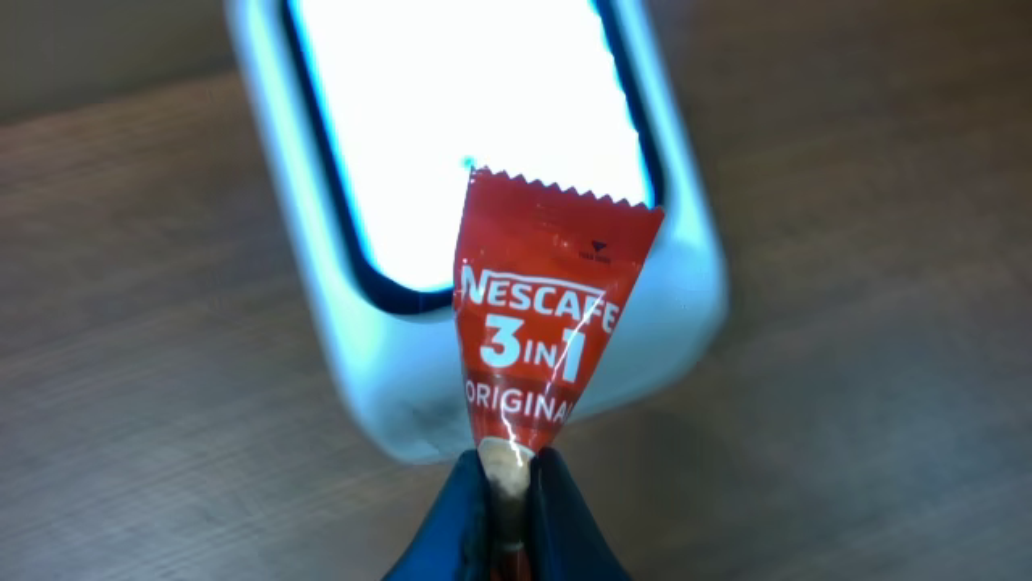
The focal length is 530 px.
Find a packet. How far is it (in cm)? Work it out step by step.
Pixel: (553, 242)
Edges: (493, 507), (568, 188)
Apparent span = sqrt((568 - 493)**2 + (507 - 188)**2) = 328 px
Real span ~ 5.8 cm
Depth = focal length * real span / apparent span = 530 * 5.8 / 328 = 9.4 cm
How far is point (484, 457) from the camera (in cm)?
8.8
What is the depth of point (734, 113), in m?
0.214
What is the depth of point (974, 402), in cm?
17.3
